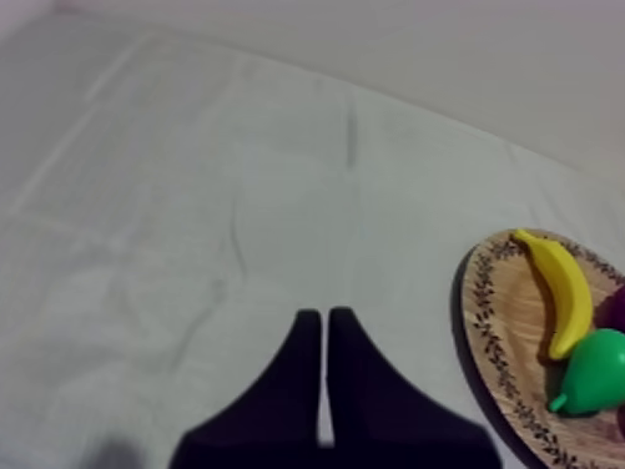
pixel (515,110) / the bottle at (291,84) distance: Bottle not found.
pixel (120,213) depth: 378 millimeters.
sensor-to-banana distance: 391 millimeters.
